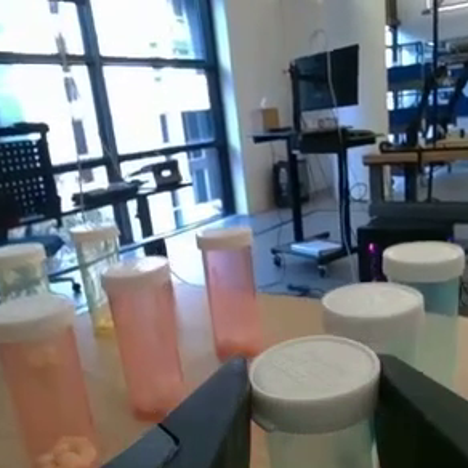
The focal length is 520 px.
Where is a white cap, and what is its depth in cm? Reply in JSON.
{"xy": [314, 374], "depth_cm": 9.8}
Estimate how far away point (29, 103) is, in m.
3.714
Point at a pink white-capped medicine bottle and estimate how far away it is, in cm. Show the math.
Position in the image: (226, 242)
Edge pixels: (207, 296), (255, 291)
Size in the image = sqrt((255 - 207)^2 + (296 - 291)^2) = 48 px
Real size ≈ 2.3 cm
Distance = focal length * real size / size in the image = 520 * 2.3 / 48 = 24.9 cm
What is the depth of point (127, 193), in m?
2.859
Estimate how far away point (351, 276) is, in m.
3.377
